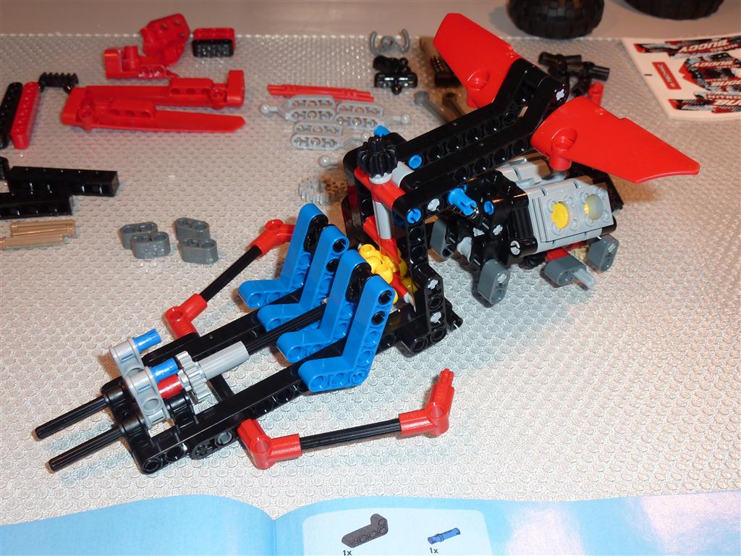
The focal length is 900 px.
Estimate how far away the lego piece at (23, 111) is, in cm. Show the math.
Opposite edges: (33, 81), (17, 149)
Real size ≈ 3.5 cm
Size in pixels = √((33 - 17)² + (149 - 81)²) = 70 px
Distance = focal length · real size / size in pixels = 900 · 3.5 / 70 = 45.0 cm
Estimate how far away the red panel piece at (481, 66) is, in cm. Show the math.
Opposite edges: (433, 39), (502, 83)
Real size ≈ 3.1 cm
Size in pixels = √((502 - 433)² + (83 - 39)²) = 82 px
Distance = focal length · real size / size in pixels = 900 · 3.1 / 82 = 34.0 cm
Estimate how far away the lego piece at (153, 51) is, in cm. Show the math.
Opposite edges: (104, 50), (185, 50)
Real size ≈ 4.5 cm
Size in pixels = 185 - 104 = 81 px
Distance = focal length · real size / size in pixels = 900 · 4.5 / 81 = 50.0 cm
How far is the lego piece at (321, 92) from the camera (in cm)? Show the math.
Opposite edges: (266, 89), (372, 96)
Real size ≈ 5.6 cm
Size in pixels = √((372 - 266)² + (96 - 89)²) = 106 px
Distance = focal length · real size / size in pixels = 900 · 5.6 / 106 = 47.5 cm
